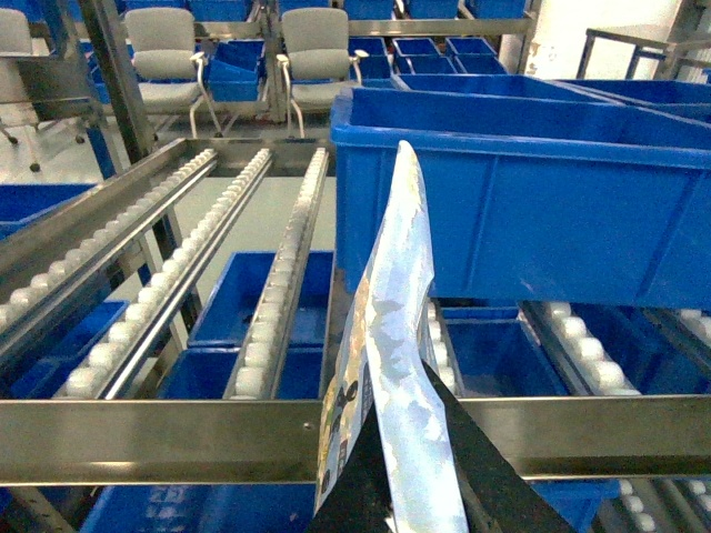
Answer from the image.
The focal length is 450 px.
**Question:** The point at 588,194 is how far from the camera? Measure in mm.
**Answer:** 421 millimetres

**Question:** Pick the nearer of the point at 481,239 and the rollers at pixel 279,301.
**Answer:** the point at 481,239

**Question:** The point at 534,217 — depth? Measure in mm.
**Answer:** 432 millimetres

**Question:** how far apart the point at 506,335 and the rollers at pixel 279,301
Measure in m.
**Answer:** 0.868 metres

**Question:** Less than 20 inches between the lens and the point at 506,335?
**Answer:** no

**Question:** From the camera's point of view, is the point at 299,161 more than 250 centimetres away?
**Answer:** no

